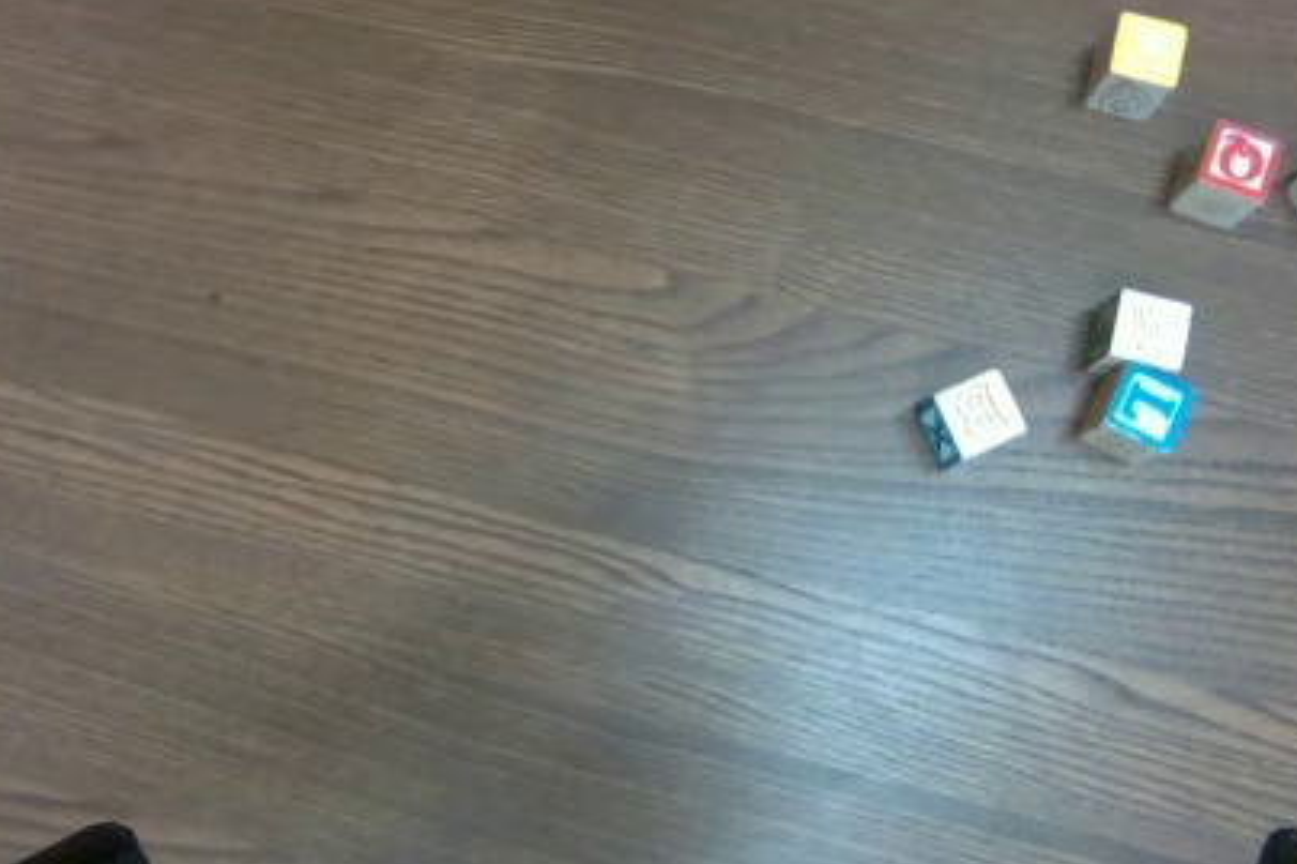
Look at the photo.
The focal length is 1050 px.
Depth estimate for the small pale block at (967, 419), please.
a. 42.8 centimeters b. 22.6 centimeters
a.
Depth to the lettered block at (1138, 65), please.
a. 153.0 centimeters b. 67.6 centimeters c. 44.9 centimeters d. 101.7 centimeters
c.
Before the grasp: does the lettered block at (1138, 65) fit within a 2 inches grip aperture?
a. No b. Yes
b.
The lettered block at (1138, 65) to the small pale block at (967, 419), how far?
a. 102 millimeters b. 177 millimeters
b.
